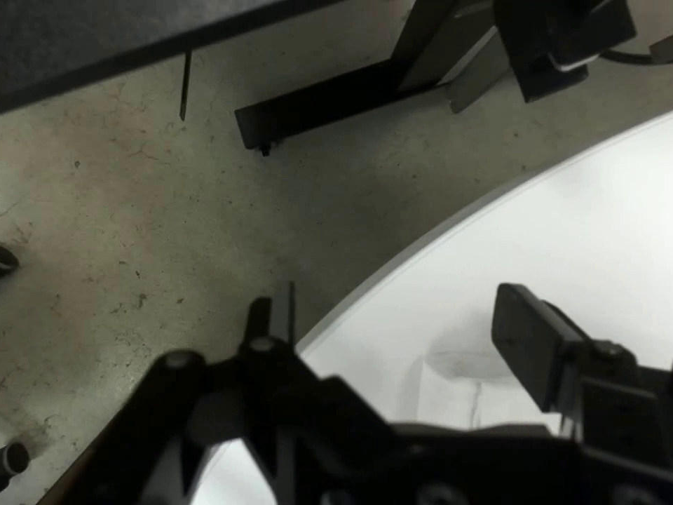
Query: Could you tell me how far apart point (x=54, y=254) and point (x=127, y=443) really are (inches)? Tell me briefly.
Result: Taking depth into account, point (x=54, y=254) and point (x=127, y=443) are 39.9 inches apart.
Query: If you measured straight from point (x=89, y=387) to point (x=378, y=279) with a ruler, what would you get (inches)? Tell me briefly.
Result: In the real scene, point (x=89, y=387) and point (x=378, y=279) are separated by 37.4 inches, point to point.
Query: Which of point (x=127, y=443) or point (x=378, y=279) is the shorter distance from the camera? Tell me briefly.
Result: Of the two, point (x=127, y=443) and point (x=378, y=279), the one nearest the camera is point (x=127, y=443).
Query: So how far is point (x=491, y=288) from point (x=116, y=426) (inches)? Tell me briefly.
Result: The 3D distance between point (x=491, y=288) and point (x=116, y=426) comes to 6.7 inches.
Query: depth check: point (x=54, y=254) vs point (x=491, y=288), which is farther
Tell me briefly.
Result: Ranking point (x=54, y=254) and point (x=491, y=288) by depth, the farther comes out as point (x=54, y=254).
